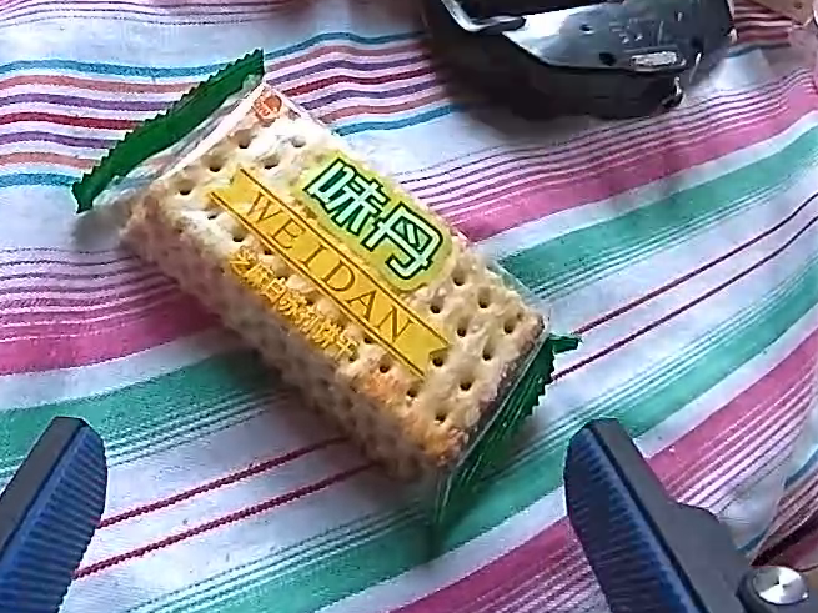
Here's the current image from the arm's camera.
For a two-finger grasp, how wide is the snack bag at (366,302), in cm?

Approx. 4.9 centimetres.

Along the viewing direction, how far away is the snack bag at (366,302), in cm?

Approx. 15.9 centimetres.

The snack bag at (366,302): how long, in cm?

Approx. 10.6 centimetres.

